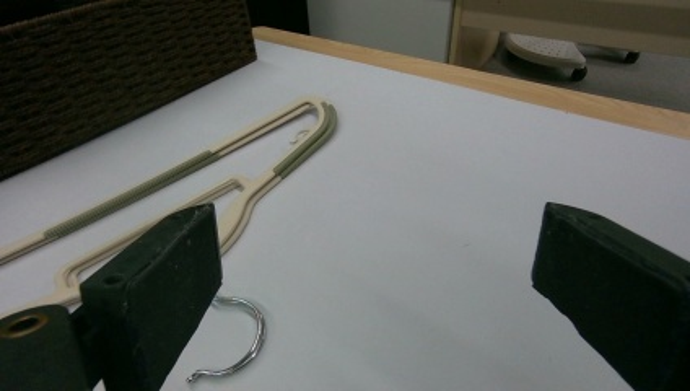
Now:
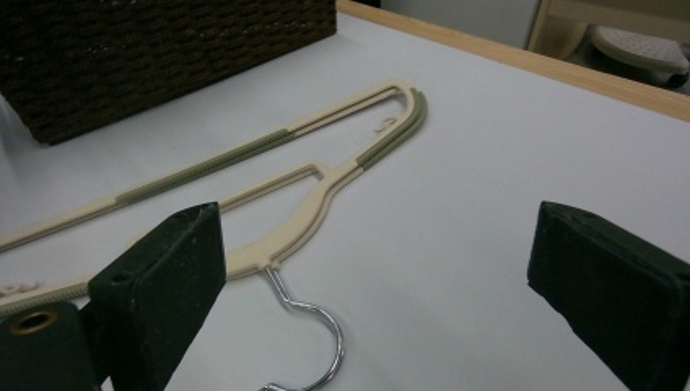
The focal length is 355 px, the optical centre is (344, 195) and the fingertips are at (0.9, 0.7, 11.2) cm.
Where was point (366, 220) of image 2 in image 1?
[284, 221]
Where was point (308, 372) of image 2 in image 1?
[232, 355]
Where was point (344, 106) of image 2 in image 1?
[263, 124]
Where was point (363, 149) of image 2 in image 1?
[280, 159]
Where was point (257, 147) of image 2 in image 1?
[184, 170]
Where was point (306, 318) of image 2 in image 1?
[230, 310]
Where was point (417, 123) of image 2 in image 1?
[328, 131]
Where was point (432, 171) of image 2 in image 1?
[342, 172]
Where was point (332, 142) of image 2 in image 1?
[252, 158]
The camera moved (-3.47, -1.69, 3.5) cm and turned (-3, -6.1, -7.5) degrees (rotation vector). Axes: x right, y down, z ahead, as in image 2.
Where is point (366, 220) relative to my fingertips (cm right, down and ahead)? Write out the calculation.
Match in image 1: (284, 221)
Lens distortion: small
With the camera's turn undone = (284, 221) rotated by (3, 6.1, 7.5) degrees = (321, 197)
Shift in x = 321 - 366 = -45 px
Pixels from centre = 321 - 344 = -23 px
Depth = (focal length * move right - pixels from centre * move ahead) / shift = (355 * (-3.47) - (-23) * 3.5) / (-45) = (-1231.85 - (-80.5)) / (-45) = -1151.35 / (-45) = 25.6 cm
Right of the camera = (x - centre x) * depth / focal length = (366 - 344) * 25.6 / 355 = 1.6 cm
Down from the camera = (y - centre y) * depth / focal length = (220 - 195) * 25.6 / 355 = 1.8 cm
Offset = (right, down, depth) - fingertips = (1.6, 1.8, 25.6) - (0.9, 0.7, 11.2) = (0.7, 1.1, 14.4) cm
If I closed now, would that point be between the fingertips? no
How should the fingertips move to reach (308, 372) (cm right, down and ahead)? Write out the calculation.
Match in image 1: (232, 355)
Lens distortion: small
With the camera's turn undone = (232, 355) rotated by (3, 6.1, 7.5) degrees = (257, 316)
Shift in y = 316 - 372 = -56 px
Pixels from centre = 316 - 195 = 121 px
Depth = (focal length * move down - pixels from centre * move ahead) / shift = (355 * (-1.69) - 121 * 3.5) / (-56) = (-599.95 - 423.5) / (-56) = -1023.45 / (-56) = 18.3 cm
Right of the camera = (x - centre x) * depth / focal length = (308 - 344) * 18.3 / 355 = -1.9 cm
Down from the camera = (y - centre y) * depth / focal length = (372 - 195) * 18.3 / 355 = 9.1 cm
Offset = (right, down, depth) - fingertips = (-1.9, 9.1, 18.3) - (0.9, 0.7, 11.2) = (-2.8, 8.4, 7.1) cm
If I closed now, would that point be between the fingertips? no
